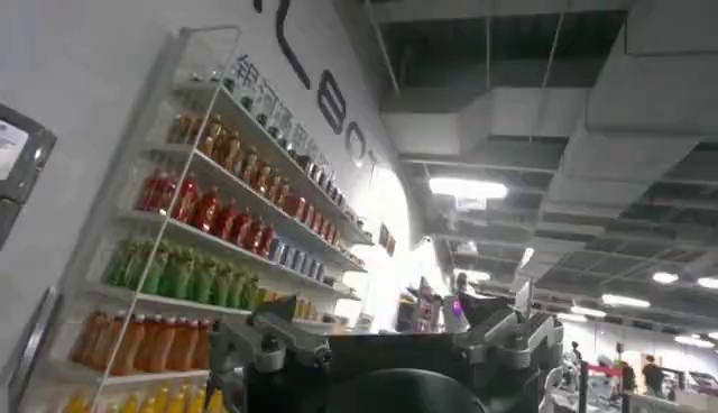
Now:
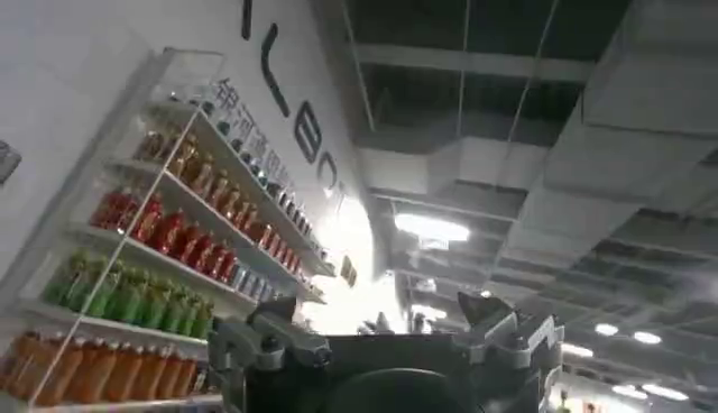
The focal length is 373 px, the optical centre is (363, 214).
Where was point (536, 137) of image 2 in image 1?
[574, 78]
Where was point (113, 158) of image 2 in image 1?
[147, 144]
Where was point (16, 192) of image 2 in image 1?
[66, 184]
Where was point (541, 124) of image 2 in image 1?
[578, 63]
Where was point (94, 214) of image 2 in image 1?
[137, 199]
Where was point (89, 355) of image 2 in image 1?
[150, 329]
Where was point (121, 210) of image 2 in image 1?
[160, 192]
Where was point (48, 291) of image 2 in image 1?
[107, 273]
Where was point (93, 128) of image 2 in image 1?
[125, 117]
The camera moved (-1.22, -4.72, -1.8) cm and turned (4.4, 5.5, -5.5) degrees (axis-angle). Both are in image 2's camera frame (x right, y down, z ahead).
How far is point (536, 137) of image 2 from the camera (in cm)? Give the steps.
Same point in image 1: (574, 78)
Lens distortion: small
Without the rotation = (574, 78) rotated by (-4.4, -5.5, 5.5) degrees = (535, 133)
Disparity in y = 133 − 137 = -4 px, too small to triangulate
Depth by eye ≈ 415.8 cm
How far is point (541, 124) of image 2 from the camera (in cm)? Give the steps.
Same point in image 1: (578, 63)
Lens distortion: small
Without the rotation = (578, 63) rotated by (-4.4, -5.5, 5.5) degrees = (539, 120)
Disparity in y = 120 − 124 = -4 px, too small to triangulate
Depth by eye ≈ 421.3 cm
